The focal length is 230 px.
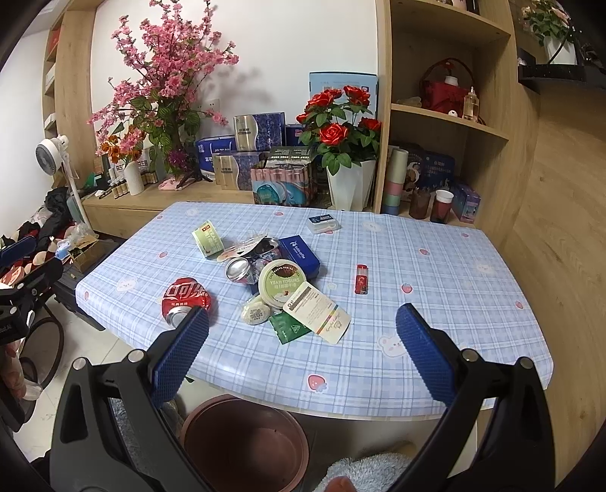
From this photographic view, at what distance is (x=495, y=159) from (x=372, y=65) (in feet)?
2.021

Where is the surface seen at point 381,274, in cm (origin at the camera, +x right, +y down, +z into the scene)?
(17.3, 7.1, 49.4)

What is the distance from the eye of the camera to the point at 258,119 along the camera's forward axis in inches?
32.65

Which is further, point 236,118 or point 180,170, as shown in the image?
point 180,170

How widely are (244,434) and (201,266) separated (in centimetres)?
49.5

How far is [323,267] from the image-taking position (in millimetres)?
521

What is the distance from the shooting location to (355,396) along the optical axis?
278mm

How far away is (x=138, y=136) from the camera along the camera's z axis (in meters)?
0.698

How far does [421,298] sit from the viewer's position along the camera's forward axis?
42.9 cm

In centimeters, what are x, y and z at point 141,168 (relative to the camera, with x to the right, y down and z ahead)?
(-100.5, -45.8, 113.3)

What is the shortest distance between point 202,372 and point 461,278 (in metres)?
0.582

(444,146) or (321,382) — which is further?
(444,146)

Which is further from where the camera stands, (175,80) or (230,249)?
(175,80)

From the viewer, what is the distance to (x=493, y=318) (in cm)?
35.6

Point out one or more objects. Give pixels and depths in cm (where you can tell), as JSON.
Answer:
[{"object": "green yogurt lid", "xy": [282, 283], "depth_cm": 40.3}, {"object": "red lighter", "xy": [361, 279], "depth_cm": 46.9}, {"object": "paper card", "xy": [316, 312], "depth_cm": 38.4}, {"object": "blue packet", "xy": [299, 252], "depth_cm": 49.7}, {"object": "crushed red cola can", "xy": [185, 299], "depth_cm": 38.1}, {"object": "small clear box", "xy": [322, 223]}]

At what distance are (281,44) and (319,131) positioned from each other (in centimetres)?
58.9

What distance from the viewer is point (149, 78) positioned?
2.241 ft

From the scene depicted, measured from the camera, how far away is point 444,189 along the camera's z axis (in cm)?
86.0
